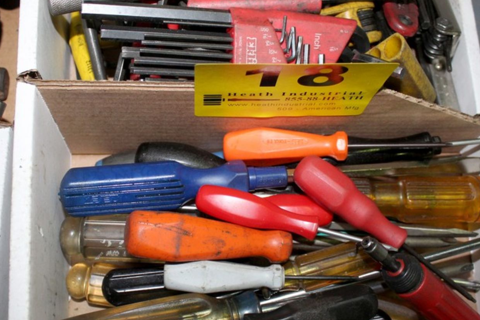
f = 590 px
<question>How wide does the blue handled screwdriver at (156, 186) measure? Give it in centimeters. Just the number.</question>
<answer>2.8</answer>
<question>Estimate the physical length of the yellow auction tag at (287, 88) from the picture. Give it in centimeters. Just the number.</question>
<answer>11.4</answer>
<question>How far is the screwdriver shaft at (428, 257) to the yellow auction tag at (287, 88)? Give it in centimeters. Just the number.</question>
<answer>14.7</answer>
